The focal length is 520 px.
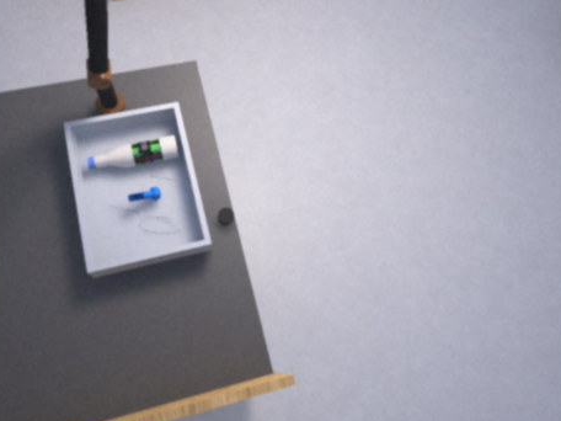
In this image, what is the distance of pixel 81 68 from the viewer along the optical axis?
232.0cm

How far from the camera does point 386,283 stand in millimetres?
2247

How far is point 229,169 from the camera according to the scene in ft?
7.50

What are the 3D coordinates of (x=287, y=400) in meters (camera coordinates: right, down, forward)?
(0.026, 0.733, 2.062)

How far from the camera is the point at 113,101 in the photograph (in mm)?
1362

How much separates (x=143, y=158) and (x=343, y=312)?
1185 millimetres

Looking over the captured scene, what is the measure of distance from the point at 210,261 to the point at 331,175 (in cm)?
111.8

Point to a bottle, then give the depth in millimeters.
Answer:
(137, 153), 1337 millimeters

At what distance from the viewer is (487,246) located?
2.36 m

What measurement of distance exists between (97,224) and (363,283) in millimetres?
1250

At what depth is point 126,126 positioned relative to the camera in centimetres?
140.1

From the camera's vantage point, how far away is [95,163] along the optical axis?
1.33m

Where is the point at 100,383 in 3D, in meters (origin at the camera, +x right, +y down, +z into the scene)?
(-0.424, 0.405, 1.236)

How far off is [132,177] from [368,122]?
1.39m

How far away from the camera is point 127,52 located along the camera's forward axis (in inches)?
93.48
